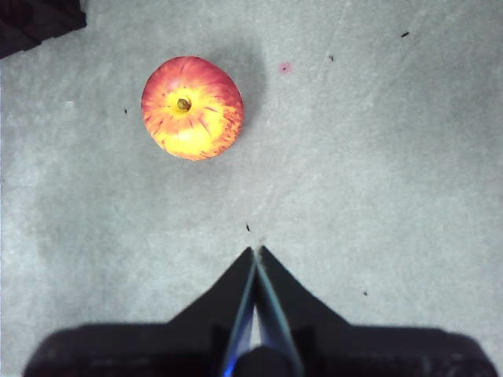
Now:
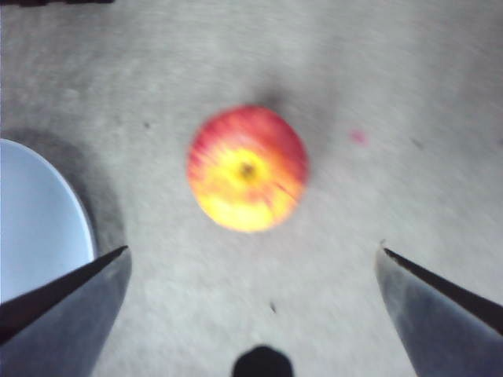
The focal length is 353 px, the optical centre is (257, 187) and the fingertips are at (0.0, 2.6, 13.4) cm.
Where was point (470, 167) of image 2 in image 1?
[376, 62]
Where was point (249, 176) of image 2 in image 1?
[186, 108]
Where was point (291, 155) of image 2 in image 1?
[216, 84]
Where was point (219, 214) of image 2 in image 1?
[171, 145]
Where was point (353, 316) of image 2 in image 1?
[310, 215]
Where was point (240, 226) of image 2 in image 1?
[188, 151]
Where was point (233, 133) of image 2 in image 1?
[167, 78]
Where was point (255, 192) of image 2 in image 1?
[193, 118]
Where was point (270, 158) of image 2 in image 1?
[198, 89]
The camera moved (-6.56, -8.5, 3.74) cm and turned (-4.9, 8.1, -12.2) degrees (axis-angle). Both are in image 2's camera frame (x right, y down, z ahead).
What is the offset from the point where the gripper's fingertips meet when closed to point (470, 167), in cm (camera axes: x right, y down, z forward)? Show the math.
In image 1: (376, 62)
Lens distortion: small
Corrected for the turn = (376, 62) rotated by (4.9, -8.1, 12.2) degrees = (352, 56)
Parallax in x = 352 - 470 = -118 px
Pixels from centre = 352 - 257 = 95 px
Depth = (focal length · move right - pixels from centre · move ahead) / parallax = (353 · (-6.56) - 95 · 3.74) / (-118) = (-2315.68 - 355.3) / (-118) = -2670.98 / (-118) = 22.6 cm
Right of the camera ≈ 13.4 cm
Down from the camera ≈ -1.3 cm
From the fingertips = (right, down, depth) - fingertips = (13.4, -1.3, 22.6) - (0.0, 2.6, 13.4) = (13.4, -3.9, 9.2) cm
Between the fingers? no
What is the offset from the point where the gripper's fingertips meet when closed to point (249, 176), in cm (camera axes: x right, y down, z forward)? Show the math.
In image 1: (186, 108)
Lens distortion: small
Corrected for the turn = (186, 108) rotated by (4.9, -8.1, 12.2) degrees = (153, 53)
Parallax in y = 53 - 176 = -123 px
Pixels from centre = 53 - 187 = -134 px
Depth = (focal length · move down - pixels from centre · move ahead) / parallax = (353 · (-8.5) - (-134) · 3.74) / (-123) = (-3000.5 - (-501.16)) / (-123) = -2499.34 / (-123) = 20.3 cm
Right of the camera = (x - centre x) · depth / focal length = (249 - 257) · 20.3 / 353 = -0.5 cm
Down from the camera = (y - centre y) · depth / focal length = (176 - 187) · 20.3 / 353 = -0.6 cm
From the fingertips = (right, down, depth) - fingertips = (-0.5, -0.6, 20.3) - (0.0, 2.6, 13.4) = (-0.5, -3.2, 6.9) cm
Between the fingers? no
